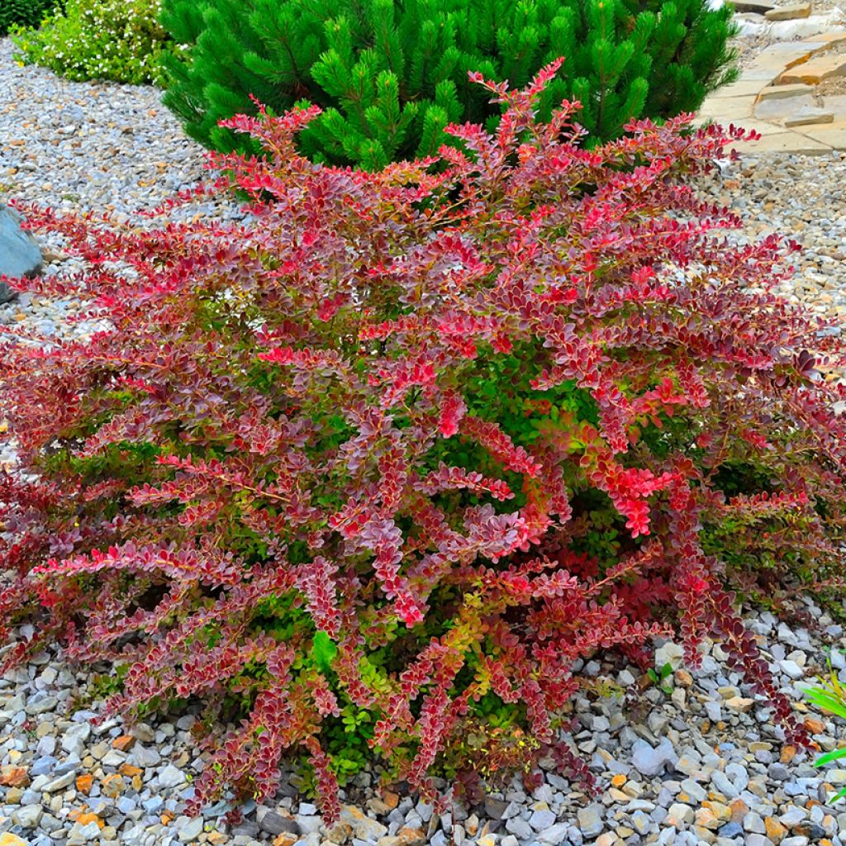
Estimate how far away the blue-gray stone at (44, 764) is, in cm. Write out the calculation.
Endpoints: (31, 766), (55, 766)
Real size ≈ 4.9 cm
Size in pixels = 55 - 31 = 24 px
Focal length ≈ 950 px
Distance = focal length × real size / size in pixels = 950 × 4.9 / 24 = 194.0 cm
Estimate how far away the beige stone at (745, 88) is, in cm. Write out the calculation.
Endpoints: (713, 97), (771, 80)
Real size ≈ 48.3 cm
Size in pixels = √((771 - 713)² + (97 - 80)²) = 60 px
Distance = focal length × real size / size in pixels = 950 × 48.3 / 60 = 764.8 cm
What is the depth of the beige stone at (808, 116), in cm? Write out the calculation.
Endpoints: (783, 120), (833, 114)
Real size ≈ 33.8 cm
Size in pixels = √((833 - 783)² + (120 - 114)²) = 50 px
Distance = focal length × real size / size in pixels = 950 × 33.8 / 50 = 642.2 cm
